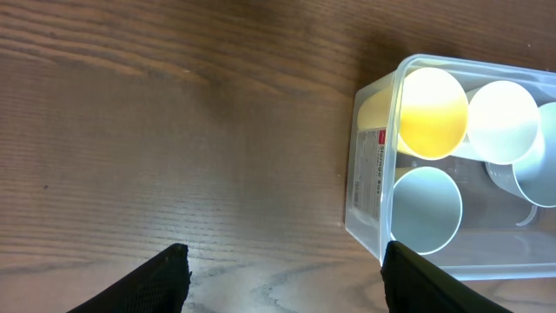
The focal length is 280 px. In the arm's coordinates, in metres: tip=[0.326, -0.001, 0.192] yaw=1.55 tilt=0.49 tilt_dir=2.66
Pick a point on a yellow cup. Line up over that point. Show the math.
Yellow cup: pixel (433, 118)
Spot straight below the gripper: (236, 188)
Error right in the picture ≈ 0.172 m
Error up in the picture ≈ 0.071 m
Picture right, in the arm's axes = (cos(yaw), sin(yaw)) = (cos(1.55), sin(1.55)) = (0.021, 1.000)
Picture up, in the arm's axes = (-sin(yaw), cos(yaw)) = (-1.000, 0.021)
Move = error right * picture right + error up * picture up = 0.172 * (0.021, 1.000) + 0.071 * (-1.000, 0.021) = (-0.067, 0.173) m
Target = tip + move = (0.326, -0.001) + (-0.067, 0.173) = (0.259, 0.172) m
Distance to move = sqrt((-0.067)^2 + 0.173^2) = 0.186 m
Lined up already (within 0.02 m)? 0.186 >= 0.02, so no
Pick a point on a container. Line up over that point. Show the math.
Container: pixel (500, 248)
Spot straight below the gripper: (236, 188)
Error right in the picture ≈ 0.320 m
Error up in the picture ≈ -0.075 m
Picture right, in the arm's axes = (cos(yaw), sin(yaw)) = (cos(1.55), sin(1.55)) = (0.021, 1.000)
Picture up, in the arm's axes = (-sin(yaw), cos(yaw)) = (-1.000, 0.021)
Move = error right * picture right + error up * picture up = 0.320 * (0.021, 1.000) + (-0.075) * (-1.000, 0.021) = (0.082, 0.318) m
Target = tip + move = (0.326, -0.001) + (0.082, 0.318) = (0.408, 0.317) m
Distance to move = sqrt(0.082^2 + 0.318^2) = 0.328 m
Lined up already (within 0.02 m)? 0.328 >= 0.02, so no
